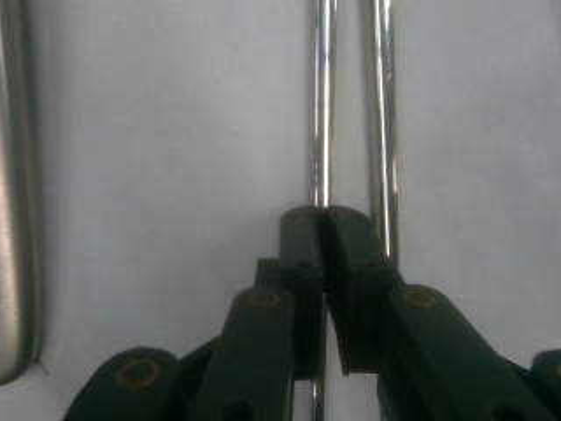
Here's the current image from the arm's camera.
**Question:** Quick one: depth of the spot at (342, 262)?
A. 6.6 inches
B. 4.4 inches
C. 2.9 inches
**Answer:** C

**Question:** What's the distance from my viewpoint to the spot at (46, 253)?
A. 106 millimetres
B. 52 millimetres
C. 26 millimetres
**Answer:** A

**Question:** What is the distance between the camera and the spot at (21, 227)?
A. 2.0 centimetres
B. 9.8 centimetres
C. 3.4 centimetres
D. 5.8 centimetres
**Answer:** B

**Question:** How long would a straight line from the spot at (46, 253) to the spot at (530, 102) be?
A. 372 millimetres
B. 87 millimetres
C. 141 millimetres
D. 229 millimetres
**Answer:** C

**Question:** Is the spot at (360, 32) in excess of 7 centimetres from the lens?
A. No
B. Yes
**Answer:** B

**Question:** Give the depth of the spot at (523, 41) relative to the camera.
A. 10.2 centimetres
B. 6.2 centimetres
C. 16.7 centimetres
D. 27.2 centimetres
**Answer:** A

